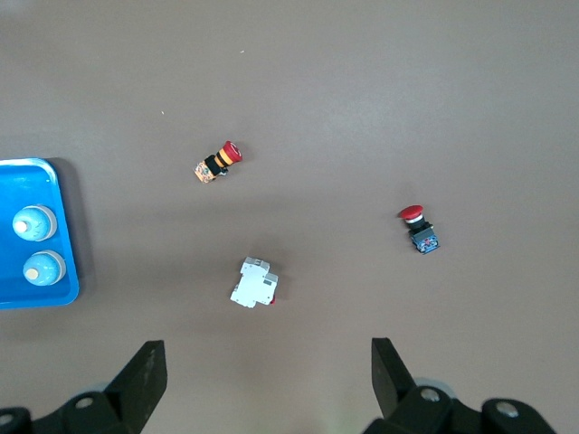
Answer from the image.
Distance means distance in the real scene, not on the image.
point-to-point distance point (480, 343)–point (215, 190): 55.6 cm
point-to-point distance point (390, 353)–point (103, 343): 70.1 cm
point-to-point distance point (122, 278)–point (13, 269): 20.8 cm
